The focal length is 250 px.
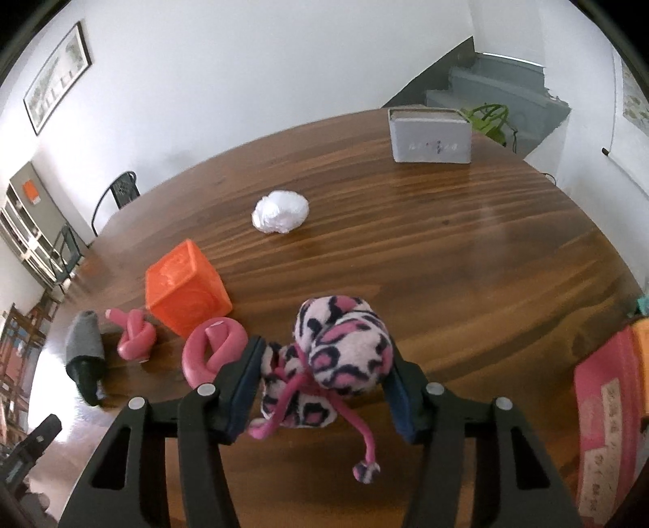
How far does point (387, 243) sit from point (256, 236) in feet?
0.445

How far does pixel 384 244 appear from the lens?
0.674 ft

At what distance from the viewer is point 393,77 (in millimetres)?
1215

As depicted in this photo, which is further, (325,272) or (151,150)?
(151,150)

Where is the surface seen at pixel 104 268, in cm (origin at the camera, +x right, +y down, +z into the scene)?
(-41.5, -1.7, 34.9)

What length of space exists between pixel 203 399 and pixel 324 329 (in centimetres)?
5.3

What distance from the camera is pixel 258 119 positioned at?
1441mm

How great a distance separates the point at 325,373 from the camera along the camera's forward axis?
0.083 meters

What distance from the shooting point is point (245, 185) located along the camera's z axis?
1.166 ft

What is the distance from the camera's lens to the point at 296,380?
0.309ft

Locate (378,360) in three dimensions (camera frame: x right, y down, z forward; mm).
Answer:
(21, 30, 83)

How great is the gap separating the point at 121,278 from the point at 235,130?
160.4 cm

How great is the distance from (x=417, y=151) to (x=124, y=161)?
7.582 ft

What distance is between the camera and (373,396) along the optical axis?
0.430ft

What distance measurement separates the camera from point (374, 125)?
1.346 feet

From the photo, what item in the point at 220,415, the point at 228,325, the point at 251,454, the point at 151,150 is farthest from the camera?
the point at 151,150

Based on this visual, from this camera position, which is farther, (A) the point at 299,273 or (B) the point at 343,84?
(B) the point at 343,84

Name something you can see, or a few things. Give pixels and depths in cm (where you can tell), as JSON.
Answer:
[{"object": "pink packet", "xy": [608, 406]}, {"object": "pink knotted foam tube", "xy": [213, 345], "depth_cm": 15.6}, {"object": "orange cube", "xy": [184, 284], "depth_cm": 15.9}, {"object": "white crumpled ball", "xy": [280, 211], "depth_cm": 21.3}, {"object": "pink-and-black leopard-print plush toy", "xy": [344, 345], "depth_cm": 8.4}, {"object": "wooden table", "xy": [466, 252], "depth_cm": 17.8}]
